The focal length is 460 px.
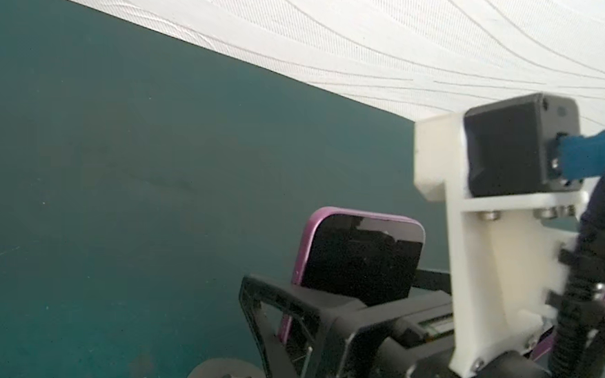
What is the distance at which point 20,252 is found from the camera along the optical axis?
265 millimetres

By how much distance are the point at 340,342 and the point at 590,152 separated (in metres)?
0.10

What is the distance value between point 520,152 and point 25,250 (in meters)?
0.27

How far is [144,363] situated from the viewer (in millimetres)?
285

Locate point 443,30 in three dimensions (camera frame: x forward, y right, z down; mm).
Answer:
(553, 143, -160)

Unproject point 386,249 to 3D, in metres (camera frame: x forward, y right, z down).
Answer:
(0.241, 0.038, 0.028)

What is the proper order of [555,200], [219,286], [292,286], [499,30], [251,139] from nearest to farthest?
[555,200], [292,286], [219,286], [251,139], [499,30]

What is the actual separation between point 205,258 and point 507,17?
1.369 feet

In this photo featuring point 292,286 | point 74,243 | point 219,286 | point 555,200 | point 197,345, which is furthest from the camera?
point 219,286

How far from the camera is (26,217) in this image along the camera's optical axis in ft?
0.91

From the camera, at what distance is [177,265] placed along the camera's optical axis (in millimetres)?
333

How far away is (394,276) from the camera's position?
0.25m

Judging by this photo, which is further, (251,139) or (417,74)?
(417,74)

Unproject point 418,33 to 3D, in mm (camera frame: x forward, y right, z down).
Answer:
(546, 117, -156)

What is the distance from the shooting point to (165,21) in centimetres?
44.8

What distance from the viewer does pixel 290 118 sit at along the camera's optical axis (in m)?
0.50

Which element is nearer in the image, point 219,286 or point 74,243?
point 74,243

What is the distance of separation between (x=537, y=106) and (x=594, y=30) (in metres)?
0.53

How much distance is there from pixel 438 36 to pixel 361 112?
10.8 centimetres

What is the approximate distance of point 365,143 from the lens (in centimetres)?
56.4

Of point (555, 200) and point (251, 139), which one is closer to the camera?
point (555, 200)

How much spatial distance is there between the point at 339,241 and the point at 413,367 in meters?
0.07

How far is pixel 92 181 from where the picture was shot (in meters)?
0.32
